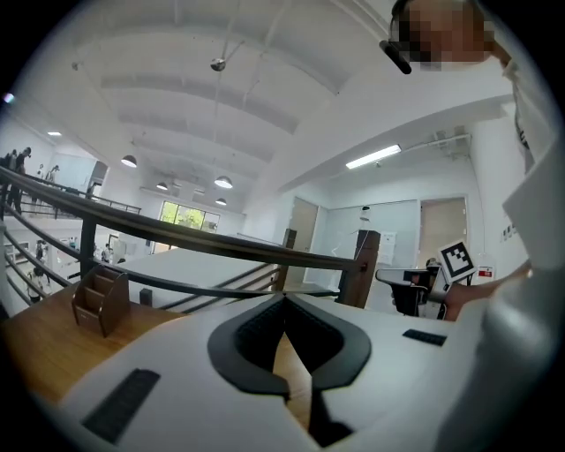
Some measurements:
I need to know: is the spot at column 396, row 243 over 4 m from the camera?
no
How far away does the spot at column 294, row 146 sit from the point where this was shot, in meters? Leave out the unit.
2.73
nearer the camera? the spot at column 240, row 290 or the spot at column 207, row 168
spot at column 240, row 290
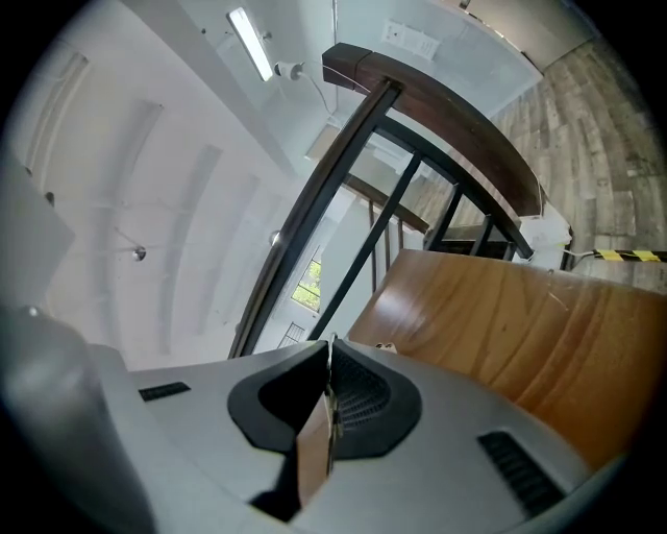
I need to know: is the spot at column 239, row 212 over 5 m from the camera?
no
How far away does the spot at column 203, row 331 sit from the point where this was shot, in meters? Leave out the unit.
4.44
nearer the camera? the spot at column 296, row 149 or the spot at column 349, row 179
spot at column 349, row 179
